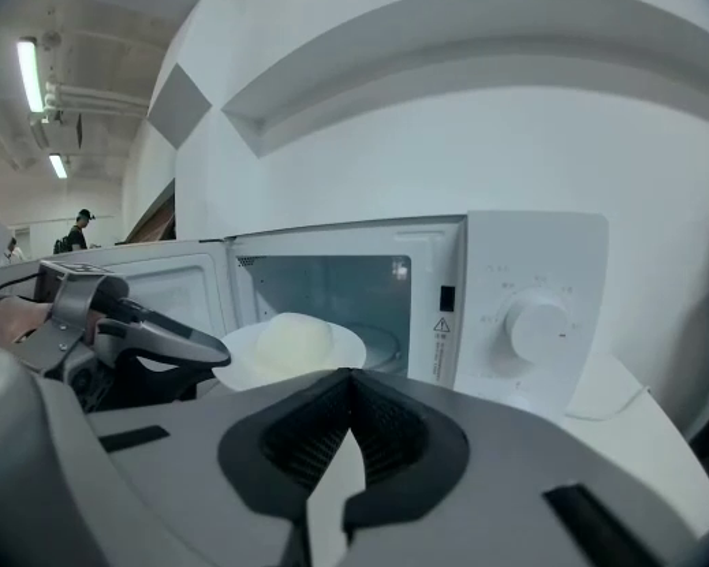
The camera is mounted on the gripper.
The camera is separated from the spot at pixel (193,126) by 52.3cm.
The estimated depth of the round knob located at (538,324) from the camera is 9.9cm.
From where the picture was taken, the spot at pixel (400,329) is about 42.0cm away.
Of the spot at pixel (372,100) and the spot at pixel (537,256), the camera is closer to the spot at pixel (537,256).
